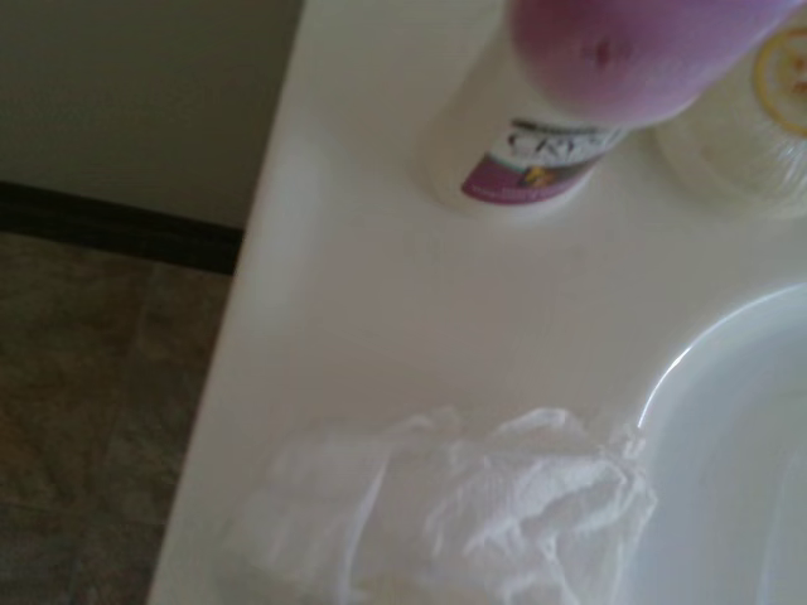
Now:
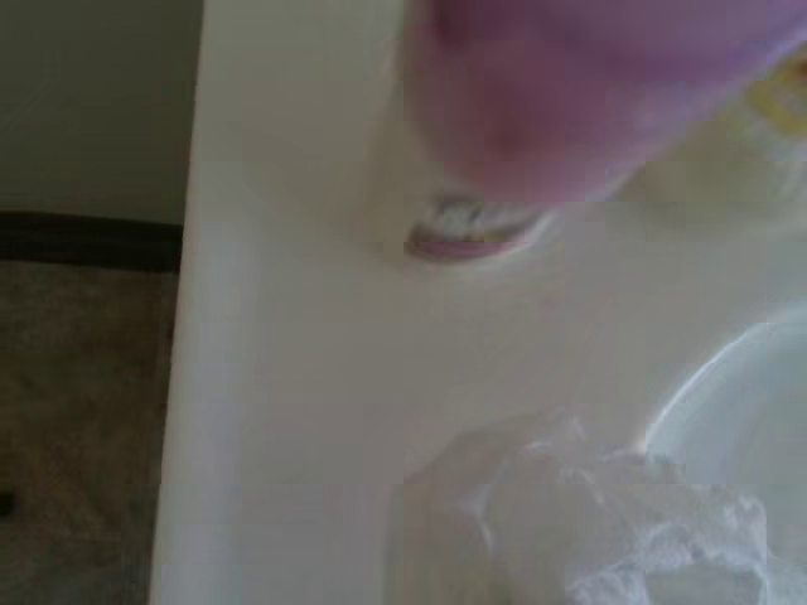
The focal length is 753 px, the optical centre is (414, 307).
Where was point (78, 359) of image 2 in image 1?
[55, 330]
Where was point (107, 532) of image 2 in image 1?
[57, 505]
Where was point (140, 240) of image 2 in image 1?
[136, 222]
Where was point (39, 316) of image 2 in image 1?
[23, 283]
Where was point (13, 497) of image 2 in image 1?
out of view
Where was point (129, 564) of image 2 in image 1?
[73, 540]
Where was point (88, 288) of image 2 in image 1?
[77, 261]
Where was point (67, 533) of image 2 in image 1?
[16, 501]
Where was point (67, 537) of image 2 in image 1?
[16, 505]
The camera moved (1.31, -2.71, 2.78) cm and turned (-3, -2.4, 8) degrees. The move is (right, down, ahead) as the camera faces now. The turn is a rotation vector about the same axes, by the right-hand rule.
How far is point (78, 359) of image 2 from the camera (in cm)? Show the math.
Match in image 1: (55, 330)
Lens distortion: small
Without the rotation = (55, 330) rotated by (3, 2.4, -8) degrees = (97, 337)
Shift in y = 337 - 359 = -22 px
Pixels from centre = 337 - 307 = 30 px
Depth = (focal length · move down - pixels from centre · move ahead) / shift = (753 · (-2.71) - 30 · 2.78) / (-22) = (-2040.63 - 83.4) / (-22) = -2124.03 / (-22) = 96.5 cm
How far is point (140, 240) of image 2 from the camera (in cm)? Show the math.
Match in image 1: (136, 222)
Lens distortion: small
Without the rotation = (136, 222) rotated by (3, 2.4, -8) degrees = (158, 221)
Shift in y = 221 - 240 = -19 px
Pixels from centre = 221 - 307 = -86 px
Depth = (focal length · move down - pixels from centre · move ahead) / shift = (753 · (-2.71) - (-86) · 2.78) / (-19) = (-2040.63 - (-239.08)) / (-19) = -1801.55 / (-19) = 94.8 cm
